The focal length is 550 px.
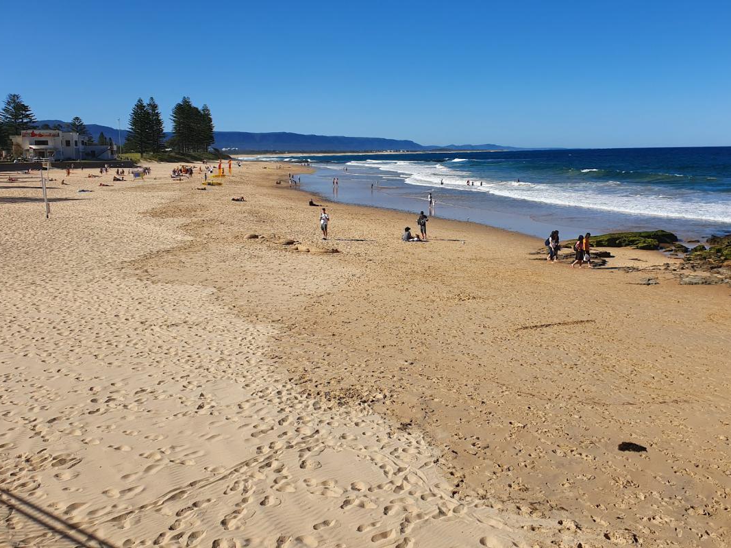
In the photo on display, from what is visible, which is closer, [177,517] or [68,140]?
[177,517]

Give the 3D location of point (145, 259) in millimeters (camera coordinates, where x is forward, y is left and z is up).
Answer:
(15899, 6238, 419)

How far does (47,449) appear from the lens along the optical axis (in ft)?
19.9

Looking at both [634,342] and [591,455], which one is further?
[634,342]

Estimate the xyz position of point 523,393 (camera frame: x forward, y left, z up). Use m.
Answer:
(7.63, -2.25, -1.69)

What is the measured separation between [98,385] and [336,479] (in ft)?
13.0

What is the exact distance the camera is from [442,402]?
24.1 ft

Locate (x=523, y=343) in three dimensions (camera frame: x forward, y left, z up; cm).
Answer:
(965, -283, -125)

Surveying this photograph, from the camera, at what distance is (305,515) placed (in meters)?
5.04

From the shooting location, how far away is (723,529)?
16.0ft

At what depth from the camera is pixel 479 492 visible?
5430mm

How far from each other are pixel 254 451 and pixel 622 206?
32.5m

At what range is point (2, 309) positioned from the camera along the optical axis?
10.8 meters

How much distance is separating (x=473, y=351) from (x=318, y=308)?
147 inches

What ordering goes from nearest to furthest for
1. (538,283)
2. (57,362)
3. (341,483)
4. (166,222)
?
(341,483), (57,362), (538,283), (166,222)

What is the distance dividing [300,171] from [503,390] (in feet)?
242

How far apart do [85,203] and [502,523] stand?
2936cm

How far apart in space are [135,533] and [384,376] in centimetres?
415

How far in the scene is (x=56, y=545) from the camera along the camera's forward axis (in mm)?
4599

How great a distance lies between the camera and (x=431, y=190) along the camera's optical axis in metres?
48.7

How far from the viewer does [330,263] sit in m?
16.1

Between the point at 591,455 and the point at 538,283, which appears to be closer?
the point at 591,455

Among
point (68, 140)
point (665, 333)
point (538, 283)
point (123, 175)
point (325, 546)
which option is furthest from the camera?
point (68, 140)
